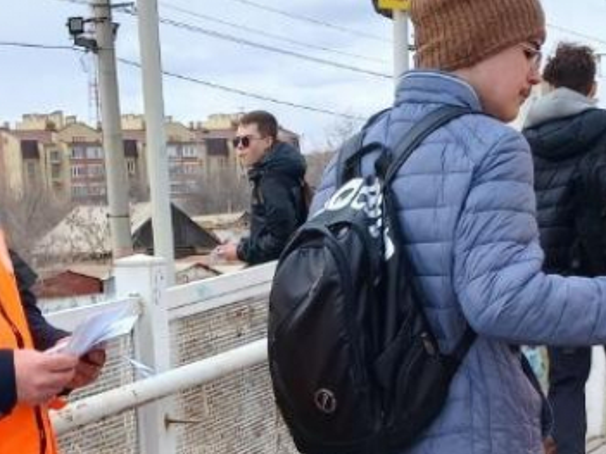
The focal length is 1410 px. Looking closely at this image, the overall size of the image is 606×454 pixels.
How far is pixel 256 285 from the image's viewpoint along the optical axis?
5.07 m

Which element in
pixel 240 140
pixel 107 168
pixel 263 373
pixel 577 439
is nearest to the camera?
pixel 263 373

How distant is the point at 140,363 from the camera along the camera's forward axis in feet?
13.7

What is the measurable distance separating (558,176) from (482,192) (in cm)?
340

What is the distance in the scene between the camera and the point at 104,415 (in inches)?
145

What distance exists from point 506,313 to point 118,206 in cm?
2450

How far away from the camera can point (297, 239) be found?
286cm

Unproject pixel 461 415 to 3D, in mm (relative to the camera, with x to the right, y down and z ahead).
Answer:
(311, 370, 2742)

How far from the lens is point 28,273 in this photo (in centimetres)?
335

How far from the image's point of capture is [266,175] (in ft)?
26.6

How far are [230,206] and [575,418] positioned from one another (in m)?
69.2

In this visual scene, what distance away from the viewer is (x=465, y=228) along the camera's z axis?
2.69m

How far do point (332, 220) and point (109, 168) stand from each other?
23.5m

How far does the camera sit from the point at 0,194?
6416 centimetres

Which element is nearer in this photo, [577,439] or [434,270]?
[434,270]

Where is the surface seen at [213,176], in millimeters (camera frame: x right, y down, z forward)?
(-5025, -2819, 81127)

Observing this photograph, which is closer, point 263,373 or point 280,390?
point 280,390

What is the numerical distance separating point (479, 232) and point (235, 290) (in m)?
2.28

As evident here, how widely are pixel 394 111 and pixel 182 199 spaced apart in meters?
69.7

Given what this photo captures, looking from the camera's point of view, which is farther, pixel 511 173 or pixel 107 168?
pixel 107 168

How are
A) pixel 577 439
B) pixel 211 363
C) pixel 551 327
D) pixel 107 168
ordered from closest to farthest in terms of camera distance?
1. pixel 551 327
2. pixel 211 363
3. pixel 577 439
4. pixel 107 168

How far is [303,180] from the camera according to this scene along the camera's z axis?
830 cm

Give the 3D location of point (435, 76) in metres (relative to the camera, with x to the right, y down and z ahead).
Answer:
(0.27, -0.31, 2.89)
